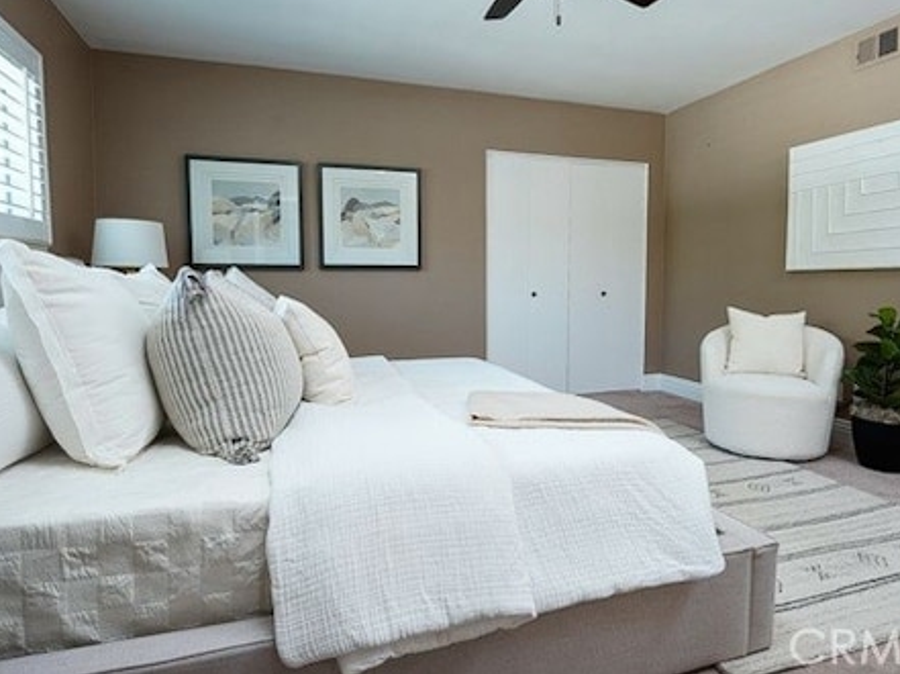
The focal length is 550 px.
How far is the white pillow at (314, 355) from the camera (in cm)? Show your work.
Edges: (300, 301), (336, 405)
True span ≈ 34.1 cm
Span in pixels = sqrt((336 - 300)^2 + (405 - 301)^2) = 110 px
Depth = focal length * true span / span in pixels = 550 * 34.1 / 110 = 170.5 cm
